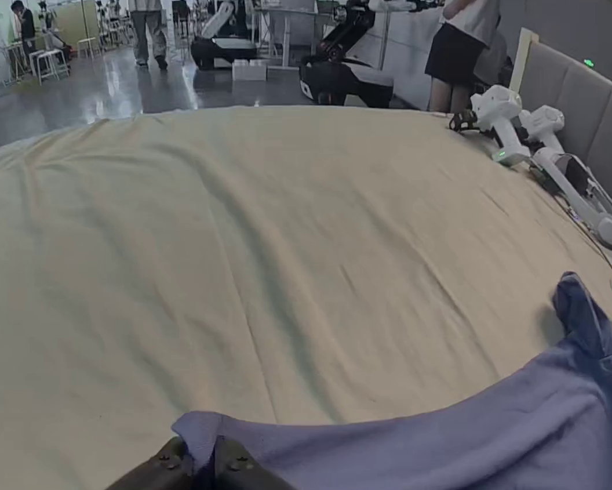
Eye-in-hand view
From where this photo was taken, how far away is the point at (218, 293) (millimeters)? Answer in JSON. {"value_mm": 273}
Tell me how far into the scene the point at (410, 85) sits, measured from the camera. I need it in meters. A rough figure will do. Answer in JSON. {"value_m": 2.76}
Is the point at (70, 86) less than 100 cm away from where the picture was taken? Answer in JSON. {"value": false}
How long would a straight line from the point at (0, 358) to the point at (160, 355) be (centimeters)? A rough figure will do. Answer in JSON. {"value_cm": 15}
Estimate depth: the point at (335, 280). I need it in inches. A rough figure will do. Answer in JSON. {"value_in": 12}
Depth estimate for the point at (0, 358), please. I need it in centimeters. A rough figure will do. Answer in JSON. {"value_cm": 17}
